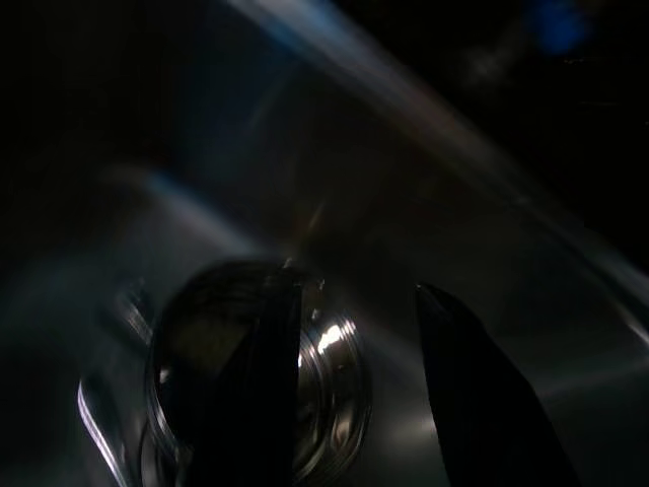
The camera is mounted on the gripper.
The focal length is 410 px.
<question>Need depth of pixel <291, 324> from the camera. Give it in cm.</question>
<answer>9.4 centimetres</answer>
